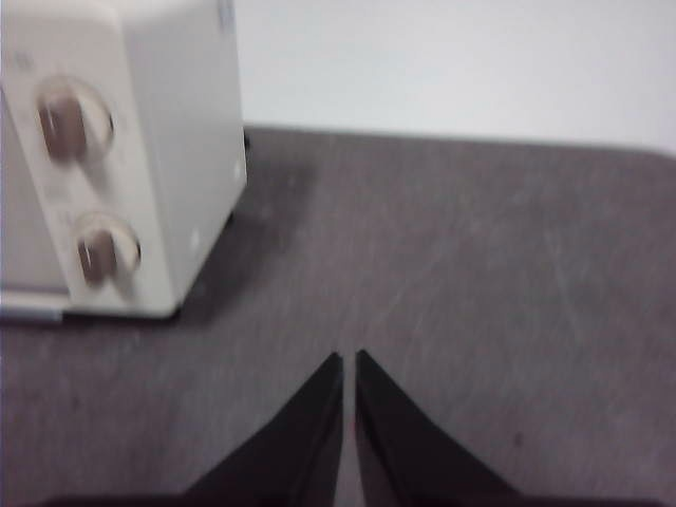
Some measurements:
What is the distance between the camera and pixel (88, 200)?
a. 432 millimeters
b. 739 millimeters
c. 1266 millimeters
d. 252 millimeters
d

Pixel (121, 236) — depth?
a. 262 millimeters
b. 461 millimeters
a

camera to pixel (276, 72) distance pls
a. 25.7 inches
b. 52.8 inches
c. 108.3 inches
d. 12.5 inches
a

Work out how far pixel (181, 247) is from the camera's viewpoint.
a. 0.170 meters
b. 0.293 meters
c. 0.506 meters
b

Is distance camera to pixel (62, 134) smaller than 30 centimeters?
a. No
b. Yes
b

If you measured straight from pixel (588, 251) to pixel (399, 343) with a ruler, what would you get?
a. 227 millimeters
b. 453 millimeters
a

